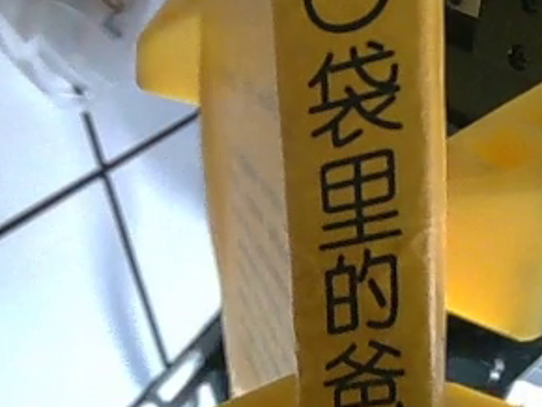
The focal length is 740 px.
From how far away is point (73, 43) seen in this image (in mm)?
292

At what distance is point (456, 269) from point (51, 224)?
200 mm

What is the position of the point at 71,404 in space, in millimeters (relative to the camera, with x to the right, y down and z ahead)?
(-77, 78, 304)

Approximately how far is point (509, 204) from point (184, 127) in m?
0.259

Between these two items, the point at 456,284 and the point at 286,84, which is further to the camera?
the point at 456,284

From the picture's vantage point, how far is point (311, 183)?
0.053 metres

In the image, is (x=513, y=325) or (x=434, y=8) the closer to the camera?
(x=434, y=8)

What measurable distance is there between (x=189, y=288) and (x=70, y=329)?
7.7 cm

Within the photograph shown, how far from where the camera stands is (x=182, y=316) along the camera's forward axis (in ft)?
1.191

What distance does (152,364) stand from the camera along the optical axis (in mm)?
344

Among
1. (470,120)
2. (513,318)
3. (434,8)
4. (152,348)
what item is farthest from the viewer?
(152,348)

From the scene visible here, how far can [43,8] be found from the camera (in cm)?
28.2

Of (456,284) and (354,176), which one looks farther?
(456,284)

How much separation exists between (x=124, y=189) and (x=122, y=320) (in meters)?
0.056

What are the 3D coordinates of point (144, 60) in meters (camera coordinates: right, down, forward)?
(-0.033, -0.038, 0.198)

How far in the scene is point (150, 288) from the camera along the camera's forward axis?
0.343 meters

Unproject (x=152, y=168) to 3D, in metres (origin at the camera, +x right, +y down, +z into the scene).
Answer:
(-0.053, -0.016, 0.344)

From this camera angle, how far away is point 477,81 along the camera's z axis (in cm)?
19.8

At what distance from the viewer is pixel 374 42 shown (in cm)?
5.0

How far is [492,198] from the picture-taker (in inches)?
4.80

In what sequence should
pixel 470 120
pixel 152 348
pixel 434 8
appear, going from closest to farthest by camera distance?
pixel 434 8 → pixel 470 120 → pixel 152 348

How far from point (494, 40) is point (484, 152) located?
0.237 ft

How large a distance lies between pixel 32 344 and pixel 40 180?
0.199 ft
